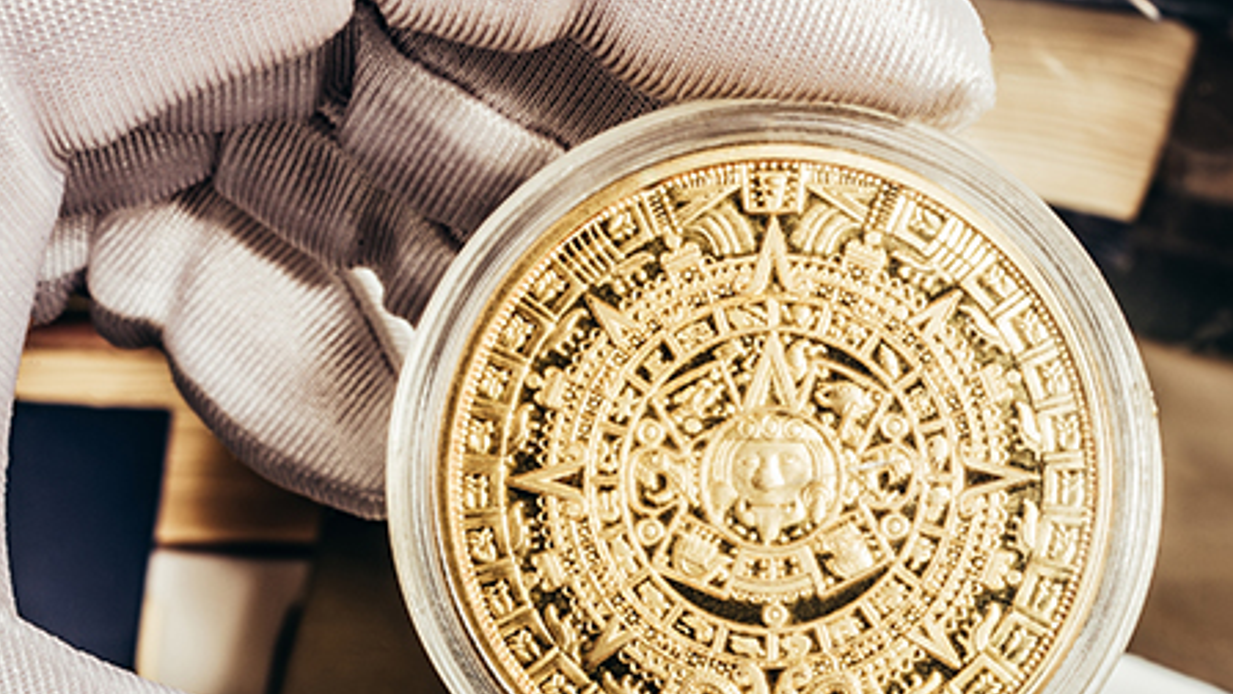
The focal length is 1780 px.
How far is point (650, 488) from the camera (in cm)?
10.3
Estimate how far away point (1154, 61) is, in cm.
11.8
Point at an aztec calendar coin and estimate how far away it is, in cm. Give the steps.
Position in the image: (774, 475)
Opposite edges: (405, 370), (1143, 579)
Size in the image = √((1143 - 405)² + (579 - 370)²) = 767 px
True size ≈ 4.5 cm
Distance = focal length × true size / size in the image = 1780 × 4.5 / 767 = 10.4 cm
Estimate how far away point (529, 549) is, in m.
0.10
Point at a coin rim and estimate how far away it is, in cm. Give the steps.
Position in the image: (890, 163)
Opposite edges: (416, 334), (1149, 576)
Size in the image = √((1149 - 416)² + (576 - 334)²) = 772 px
True size ≈ 4.6 cm
Distance = focal length × true size / size in the image = 1780 × 4.6 / 772 = 10.6 cm
